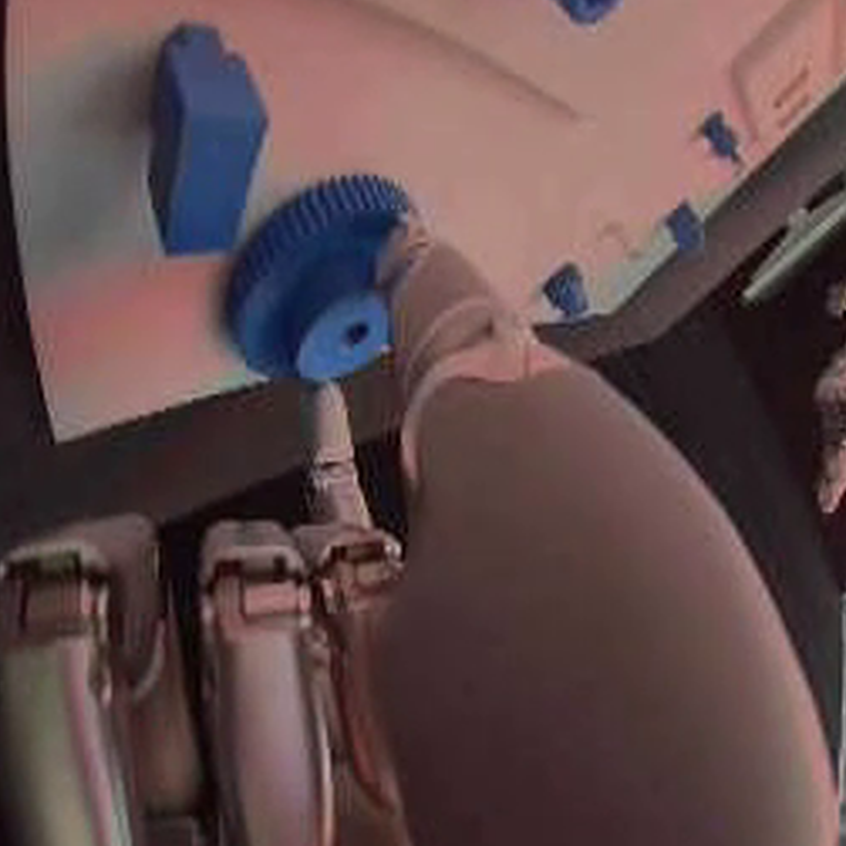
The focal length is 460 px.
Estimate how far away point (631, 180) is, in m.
0.185
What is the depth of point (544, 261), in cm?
20.9
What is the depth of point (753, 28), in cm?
12.0
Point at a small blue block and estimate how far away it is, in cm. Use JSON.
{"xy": [207, 129], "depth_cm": 4.7}
